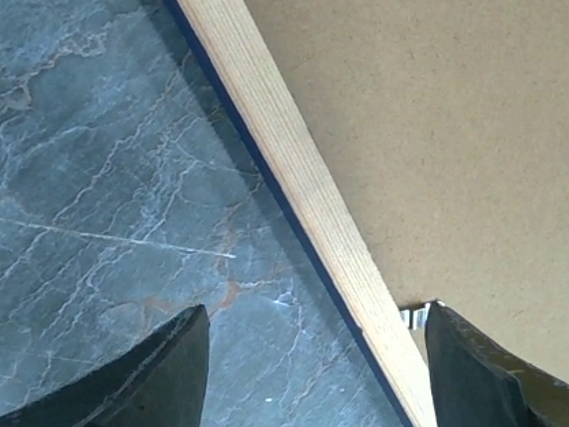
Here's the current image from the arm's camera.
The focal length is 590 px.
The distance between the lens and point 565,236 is 22.5 cm.
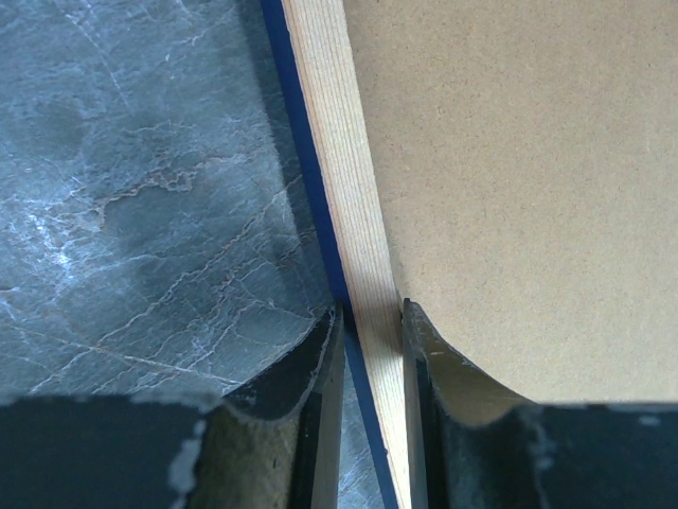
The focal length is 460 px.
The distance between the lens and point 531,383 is 19.4 cm.
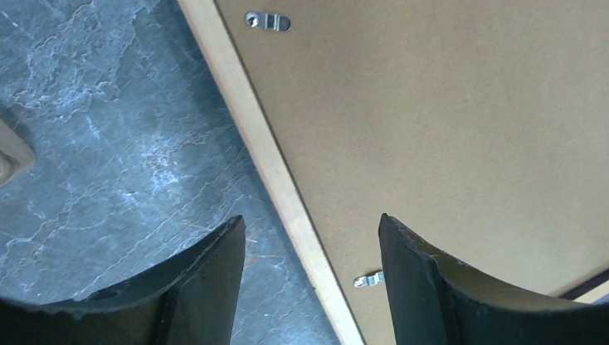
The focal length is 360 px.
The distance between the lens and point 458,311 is 6.7 cm.
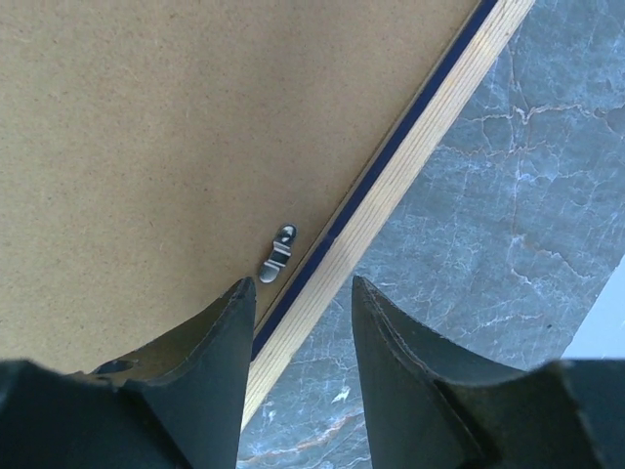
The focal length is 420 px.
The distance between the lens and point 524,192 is 22.5 cm.
